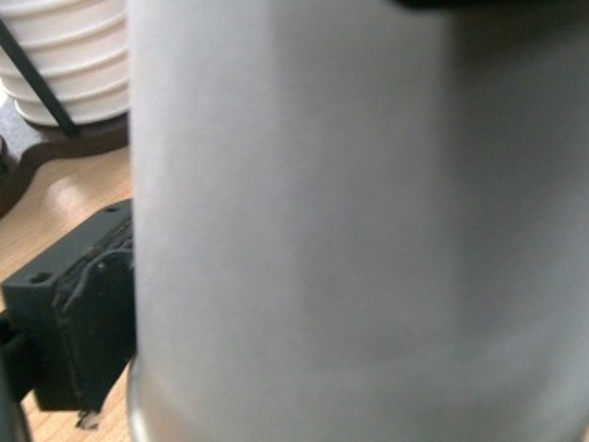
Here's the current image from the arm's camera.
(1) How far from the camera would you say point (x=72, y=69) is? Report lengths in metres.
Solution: Approximately 0.195m.
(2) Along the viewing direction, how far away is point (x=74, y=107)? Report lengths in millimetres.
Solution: Approximately 209mm.
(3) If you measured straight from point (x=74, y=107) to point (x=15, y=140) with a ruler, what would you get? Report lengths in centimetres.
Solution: Approximately 3.8cm.
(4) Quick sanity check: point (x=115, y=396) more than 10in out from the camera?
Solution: Nope.
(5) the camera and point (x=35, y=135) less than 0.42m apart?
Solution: Yep.
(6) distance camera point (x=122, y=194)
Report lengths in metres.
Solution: Approximately 0.200m.
